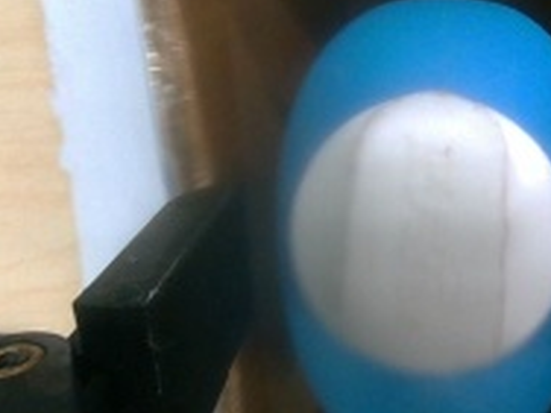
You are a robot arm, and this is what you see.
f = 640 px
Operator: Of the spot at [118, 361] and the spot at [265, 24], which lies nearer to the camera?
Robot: the spot at [118, 361]
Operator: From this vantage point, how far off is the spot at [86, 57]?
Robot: about 301mm
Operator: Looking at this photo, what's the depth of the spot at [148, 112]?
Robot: about 296mm
